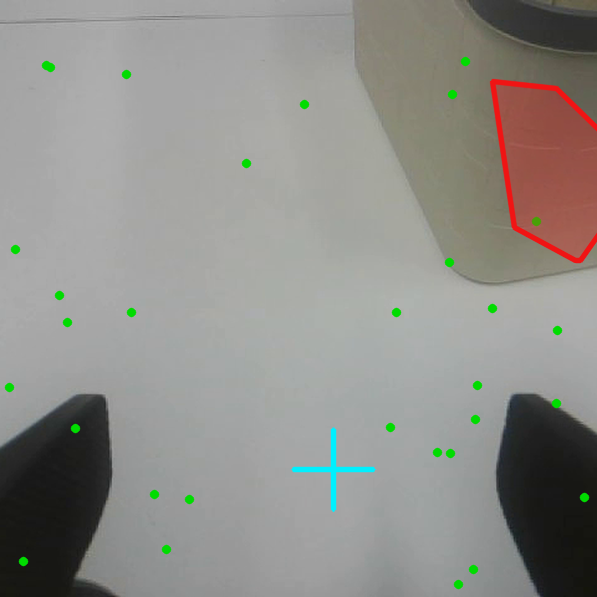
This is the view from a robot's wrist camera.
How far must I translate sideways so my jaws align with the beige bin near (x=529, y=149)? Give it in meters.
0.127 meters to the right
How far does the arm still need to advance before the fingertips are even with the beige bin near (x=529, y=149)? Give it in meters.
0.239 meters
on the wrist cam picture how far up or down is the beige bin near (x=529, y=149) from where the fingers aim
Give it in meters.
0.016 meters up
